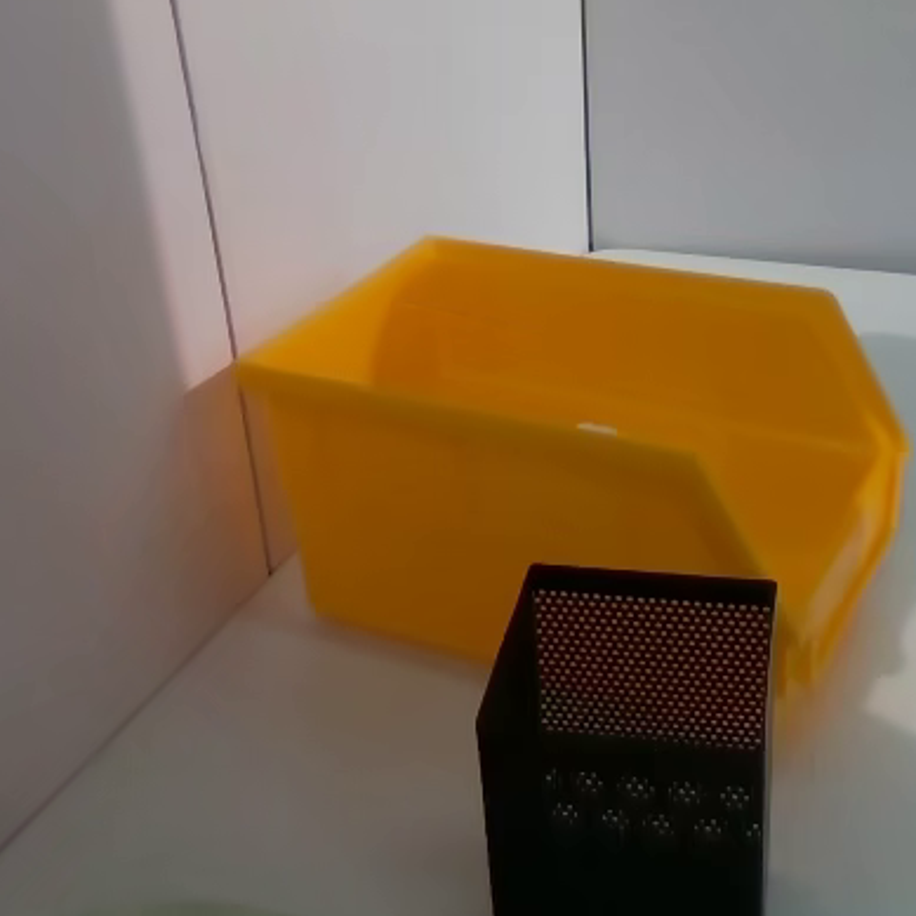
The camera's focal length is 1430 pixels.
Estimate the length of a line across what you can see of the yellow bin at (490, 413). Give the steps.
Physical size ≈ 24.2 cm
Edge pixels: (271, 424), (897, 508)
Apparent size = √((897 - 271)² + (508 - 424)²) = 632 px
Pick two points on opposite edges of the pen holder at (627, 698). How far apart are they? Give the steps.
Physical size ≈ 7.1 cm
Edge pixels: (481, 770), (766, 781)
Apparent size = √((766 - 481)² + (781 - 770)²) = 285 px
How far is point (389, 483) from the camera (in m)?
0.517
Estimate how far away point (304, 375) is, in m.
0.506
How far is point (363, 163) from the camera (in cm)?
64.5
